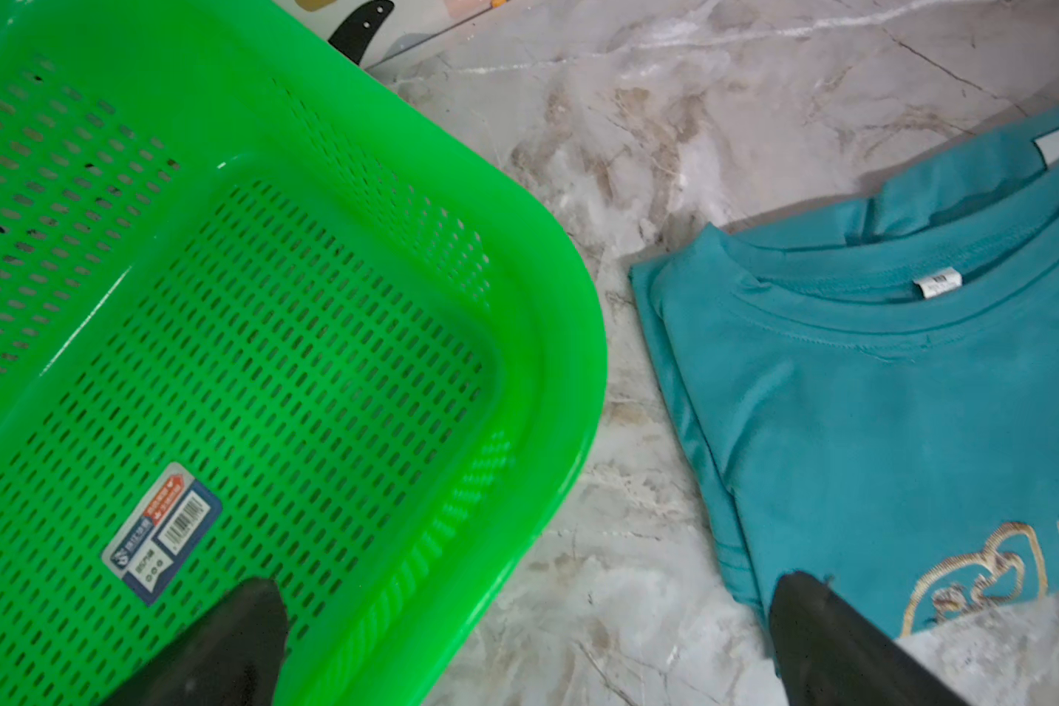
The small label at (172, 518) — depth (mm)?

236 mm

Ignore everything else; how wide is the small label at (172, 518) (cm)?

3.5 cm

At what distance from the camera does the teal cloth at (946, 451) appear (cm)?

21.7 cm

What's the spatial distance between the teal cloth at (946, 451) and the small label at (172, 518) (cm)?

35.4 cm

